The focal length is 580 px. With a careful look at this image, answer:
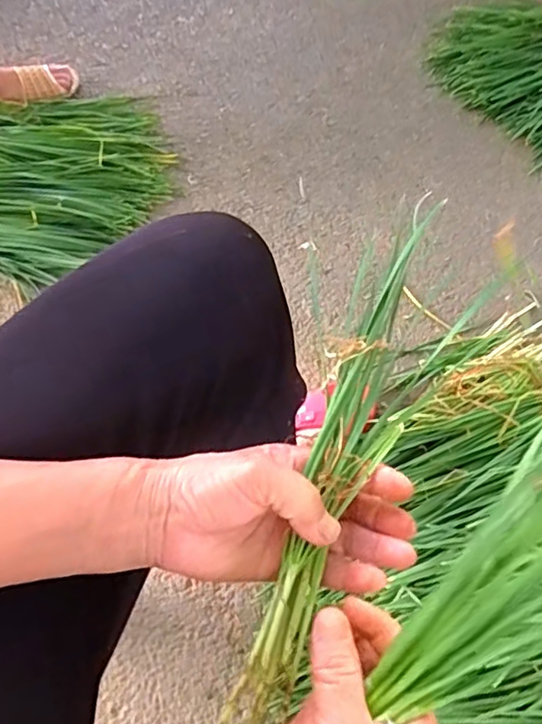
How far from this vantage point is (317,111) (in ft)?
4.362

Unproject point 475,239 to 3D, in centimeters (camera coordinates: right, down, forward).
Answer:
(38.3, -23.1, 104.2)

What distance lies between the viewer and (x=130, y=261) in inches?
14.41

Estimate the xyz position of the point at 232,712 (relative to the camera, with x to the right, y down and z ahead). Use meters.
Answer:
(-0.040, 0.390, 0.705)

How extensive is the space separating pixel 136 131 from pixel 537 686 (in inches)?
49.87

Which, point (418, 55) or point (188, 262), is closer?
point (188, 262)

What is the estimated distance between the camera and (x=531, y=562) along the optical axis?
626 mm

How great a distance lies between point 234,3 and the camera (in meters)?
1.976

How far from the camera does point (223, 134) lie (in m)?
1.305

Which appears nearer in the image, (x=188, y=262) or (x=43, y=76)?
(x=188, y=262)

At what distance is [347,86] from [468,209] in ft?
1.689

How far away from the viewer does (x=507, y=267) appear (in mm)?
999

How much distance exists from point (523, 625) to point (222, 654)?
1.138 ft

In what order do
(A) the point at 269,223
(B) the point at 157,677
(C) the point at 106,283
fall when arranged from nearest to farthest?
(C) the point at 106,283, (B) the point at 157,677, (A) the point at 269,223

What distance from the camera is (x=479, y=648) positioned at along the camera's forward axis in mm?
615

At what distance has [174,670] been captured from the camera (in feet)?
2.384

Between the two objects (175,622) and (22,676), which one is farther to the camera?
(175,622)

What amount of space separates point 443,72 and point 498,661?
4.048 feet

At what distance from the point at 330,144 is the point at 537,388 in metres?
0.742

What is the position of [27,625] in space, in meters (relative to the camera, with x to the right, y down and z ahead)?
(-0.124, 0.133, 0.326)

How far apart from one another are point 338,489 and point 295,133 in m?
1.111

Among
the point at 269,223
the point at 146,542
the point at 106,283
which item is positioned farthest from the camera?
the point at 269,223

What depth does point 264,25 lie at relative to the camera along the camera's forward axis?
1.695m
